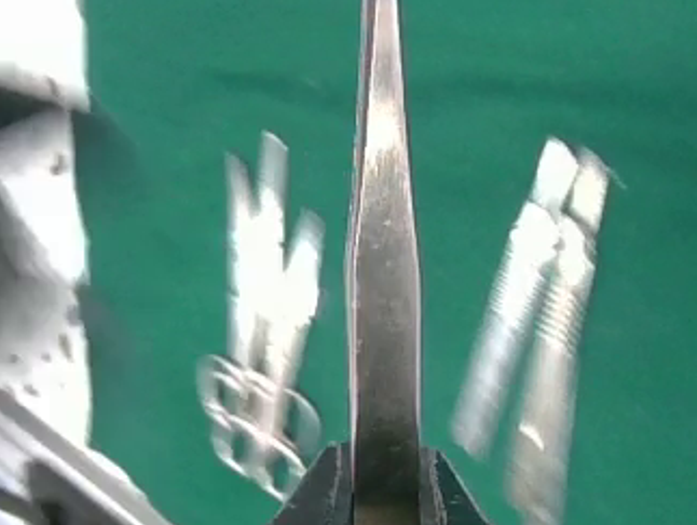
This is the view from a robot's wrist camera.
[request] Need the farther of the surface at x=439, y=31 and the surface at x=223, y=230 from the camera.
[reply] The surface at x=223, y=230 is more distant.
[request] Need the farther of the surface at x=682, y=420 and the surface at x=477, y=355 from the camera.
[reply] The surface at x=477, y=355 is more distant.
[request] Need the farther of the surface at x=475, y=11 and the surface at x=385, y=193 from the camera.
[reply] The surface at x=475, y=11 is more distant.
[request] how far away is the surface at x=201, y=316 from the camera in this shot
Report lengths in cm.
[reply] Around 42.9 centimeters.
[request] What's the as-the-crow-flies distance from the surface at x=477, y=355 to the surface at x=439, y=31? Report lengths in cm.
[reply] 11.7 centimeters or so.
